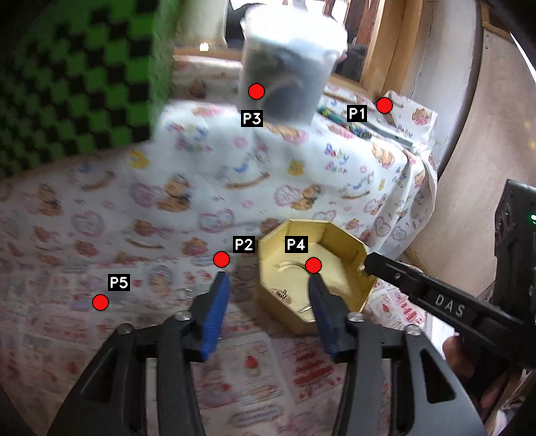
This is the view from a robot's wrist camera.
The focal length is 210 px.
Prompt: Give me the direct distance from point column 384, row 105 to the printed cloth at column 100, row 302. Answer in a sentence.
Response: The segment joining point column 384, row 105 and the printed cloth at column 100, row 302 has a length of 49.8 centimetres.

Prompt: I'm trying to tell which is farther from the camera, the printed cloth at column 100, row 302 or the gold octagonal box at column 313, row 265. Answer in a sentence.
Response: Of the two, the printed cloth at column 100, row 302 and the gold octagonal box at column 313, row 265, the farther is the gold octagonal box.

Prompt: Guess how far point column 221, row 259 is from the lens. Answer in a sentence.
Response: Relative to the camera, point column 221, row 259 sits at a depth of 22.3 centimetres.

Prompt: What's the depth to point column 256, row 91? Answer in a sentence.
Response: In this image, the depth of point column 256, row 91 is roughly 14.6 centimetres.

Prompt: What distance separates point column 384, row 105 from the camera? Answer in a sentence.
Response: From the viewpoint of this photo, point column 384, row 105 is 28.2 centimetres away.

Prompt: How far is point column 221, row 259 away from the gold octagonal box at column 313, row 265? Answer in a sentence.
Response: Measured in 3D, the distance from point column 221, row 259 to the gold octagonal box at column 313, row 265 is 10.7 centimetres.

